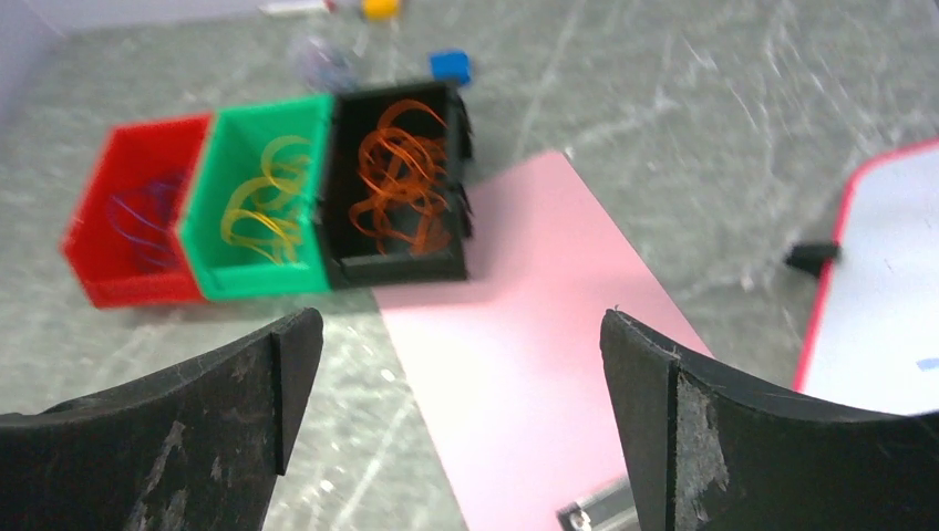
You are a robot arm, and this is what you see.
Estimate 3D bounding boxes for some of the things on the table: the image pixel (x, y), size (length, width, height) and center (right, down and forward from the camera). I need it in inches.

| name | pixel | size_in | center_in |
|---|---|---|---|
| green plastic bin | [223, 271] | [7.0, 4.8, 3.1] | [-7.0, -2.3, 17.8] |

